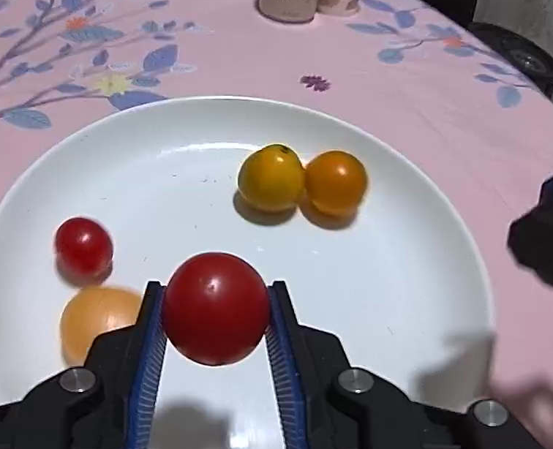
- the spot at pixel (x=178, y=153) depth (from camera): 0.276 m
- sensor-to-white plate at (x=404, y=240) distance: 0.260 m
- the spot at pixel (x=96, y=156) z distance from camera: 0.248 m
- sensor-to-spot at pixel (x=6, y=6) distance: 0.421 m
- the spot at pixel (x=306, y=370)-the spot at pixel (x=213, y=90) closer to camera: The spot at pixel (x=306, y=370)
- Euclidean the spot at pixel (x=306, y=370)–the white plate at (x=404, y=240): 0.188 m
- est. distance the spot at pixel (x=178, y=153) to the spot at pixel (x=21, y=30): 0.286 m
